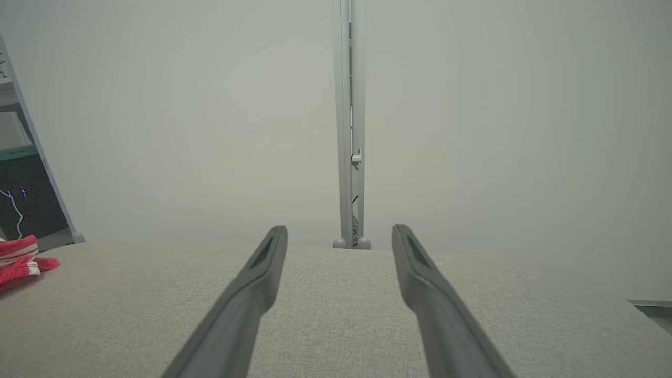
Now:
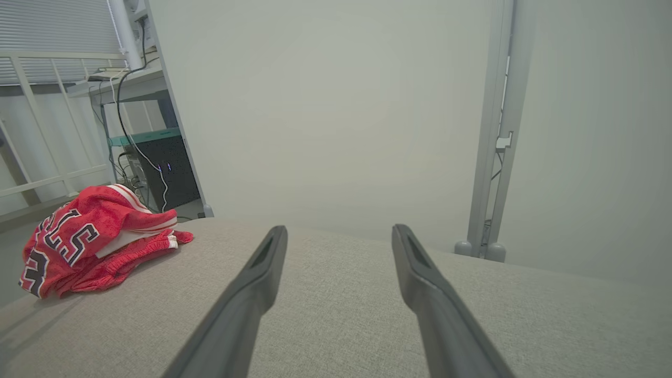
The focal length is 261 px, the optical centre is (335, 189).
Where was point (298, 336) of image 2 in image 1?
[166, 325]
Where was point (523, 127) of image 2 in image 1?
[368, 145]
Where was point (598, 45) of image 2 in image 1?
[409, 87]
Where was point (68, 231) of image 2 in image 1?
out of view
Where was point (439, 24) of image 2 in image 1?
[300, 63]
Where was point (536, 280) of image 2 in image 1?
[366, 255]
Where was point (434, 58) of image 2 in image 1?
[299, 90]
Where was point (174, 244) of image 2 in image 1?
[35, 271]
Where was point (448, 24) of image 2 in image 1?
[308, 64]
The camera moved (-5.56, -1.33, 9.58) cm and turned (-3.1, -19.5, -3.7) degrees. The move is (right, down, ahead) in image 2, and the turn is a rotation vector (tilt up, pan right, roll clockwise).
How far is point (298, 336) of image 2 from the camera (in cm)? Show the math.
Same point in image 1: (166, 325)
Lens distortion: small
Corrected for the turn = (166, 325) rotated by (3.1, 19.5, 3.7) degrees = (269, 283)
Parallax in y = 283 - 336 = -53 px
Pixels from centre = 283 - 189 = 94 px
Depth = (focal length * move down - pixels from centre * move ahead) / parallax = (261 * (-1.33) - 94 * 9.58) / (-53) = (-347.13 - 900.52) / (-53) = -1247.65 / (-53) = 23.5 cm
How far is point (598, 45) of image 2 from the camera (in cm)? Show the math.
Same point in image 1: (409, 87)
Lens distortion: too large to triangulate
Depth by eye ≈ 40.9 cm
